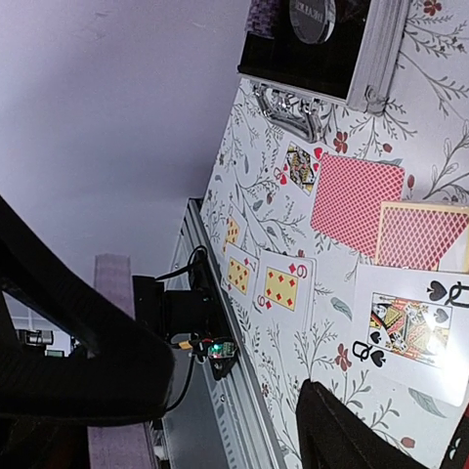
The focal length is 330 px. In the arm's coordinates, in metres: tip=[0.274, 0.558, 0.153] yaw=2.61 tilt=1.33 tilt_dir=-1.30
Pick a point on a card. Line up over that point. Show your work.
Card: at (417, 318)
Where the gripper would land: (430, 355)
Error right in the image ≈ -0.007 m
Error up in the image ≈ 0.019 m
Image right, in the arm's axes = (cos(yaw), sin(yaw)) = (cos(2.61), sin(2.61)) = (-0.862, 0.507)
Image up, in the arm's axes = (-sin(yaw), cos(yaw)) = (-0.507, -0.862)
Move = error right * image right + error up * image up = -0.007 * (-0.862, 0.507) + 0.019 * (-0.507, -0.862) = (-0.004, -0.020) m
Target = tip + move = (0.274, 0.558) + (-0.004, -0.020) = (0.270, 0.538) m
Distance to move = sqrt((-0.004)^2 + (-0.020)^2) = 0.02040 m
Lined up already (within 0.02 m)? 0.02040 >= 0.02, so no
